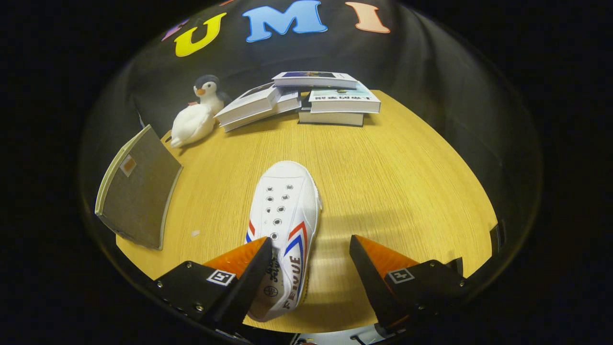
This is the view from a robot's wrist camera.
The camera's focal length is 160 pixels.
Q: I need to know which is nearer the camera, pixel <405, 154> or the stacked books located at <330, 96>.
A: Pixel <405, 154>.
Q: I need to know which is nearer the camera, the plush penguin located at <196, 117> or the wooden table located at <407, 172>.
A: The wooden table.
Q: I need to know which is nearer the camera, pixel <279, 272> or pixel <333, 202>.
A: Pixel <279, 272>.
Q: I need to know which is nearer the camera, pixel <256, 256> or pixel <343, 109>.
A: Pixel <256, 256>.
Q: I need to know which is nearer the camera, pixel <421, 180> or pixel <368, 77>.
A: Pixel <421, 180>.
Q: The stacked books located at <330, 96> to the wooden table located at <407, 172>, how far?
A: ~27.1 centimeters.
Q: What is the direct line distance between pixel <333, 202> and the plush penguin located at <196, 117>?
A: ~48.1 centimeters.
